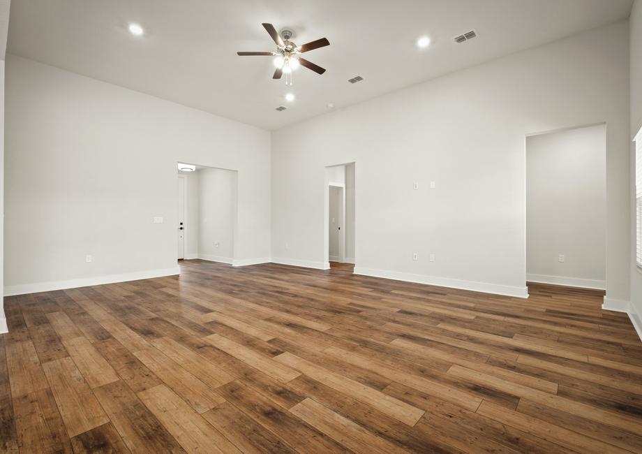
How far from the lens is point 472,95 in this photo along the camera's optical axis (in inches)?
185

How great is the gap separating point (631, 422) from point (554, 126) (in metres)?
3.74

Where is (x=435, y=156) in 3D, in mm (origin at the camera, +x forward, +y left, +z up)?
(5117, -1955, 1206)

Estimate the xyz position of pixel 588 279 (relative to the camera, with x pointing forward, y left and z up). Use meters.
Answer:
(5.00, -4.45, -0.88)

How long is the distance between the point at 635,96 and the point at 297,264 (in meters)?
6.18

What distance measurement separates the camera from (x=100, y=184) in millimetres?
5207

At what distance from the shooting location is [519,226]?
4.32 m

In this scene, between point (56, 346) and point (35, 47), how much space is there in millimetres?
4240

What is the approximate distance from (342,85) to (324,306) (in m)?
3.83

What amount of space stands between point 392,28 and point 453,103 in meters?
1.79

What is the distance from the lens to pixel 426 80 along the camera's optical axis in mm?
5164

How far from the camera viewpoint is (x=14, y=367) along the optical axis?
2174mm

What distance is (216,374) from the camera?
6.82 feet

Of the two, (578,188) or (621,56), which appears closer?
(621,56)

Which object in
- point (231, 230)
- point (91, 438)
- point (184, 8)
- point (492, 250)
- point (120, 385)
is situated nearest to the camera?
point (91, 438)

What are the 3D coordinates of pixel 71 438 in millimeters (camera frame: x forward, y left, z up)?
(1447, 1202, -1020)

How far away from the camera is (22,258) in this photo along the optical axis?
14.6 feet

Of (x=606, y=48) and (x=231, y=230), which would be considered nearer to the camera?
(x=606, y=48)

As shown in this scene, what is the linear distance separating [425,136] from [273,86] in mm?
2823

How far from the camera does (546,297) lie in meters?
4.30

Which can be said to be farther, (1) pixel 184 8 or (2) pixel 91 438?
(1) pixel 184 8

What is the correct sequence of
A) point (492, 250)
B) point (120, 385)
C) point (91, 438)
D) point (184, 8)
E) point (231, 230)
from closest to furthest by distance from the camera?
point (91, 438), point (120, 385), point (184, 8), point (492, 250), point (231, 230)

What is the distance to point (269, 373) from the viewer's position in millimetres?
2090
